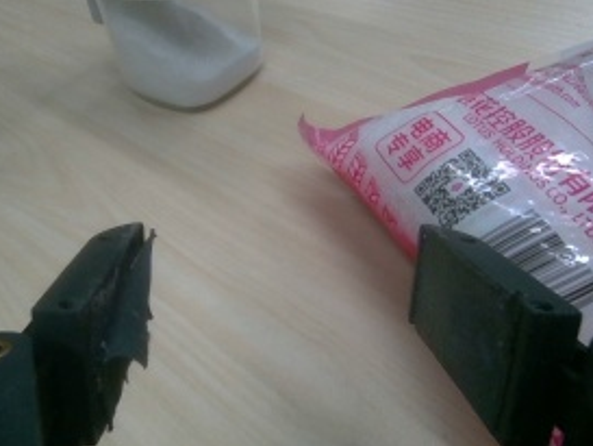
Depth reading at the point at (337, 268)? The depth is 187 millimeters.
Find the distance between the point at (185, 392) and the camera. 155 millimeters from the camera.
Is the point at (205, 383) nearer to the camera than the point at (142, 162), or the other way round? Looks like the point at (205, 383).
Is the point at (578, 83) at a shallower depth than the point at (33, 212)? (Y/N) Y
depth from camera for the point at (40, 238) 202 millimeters from the camera.
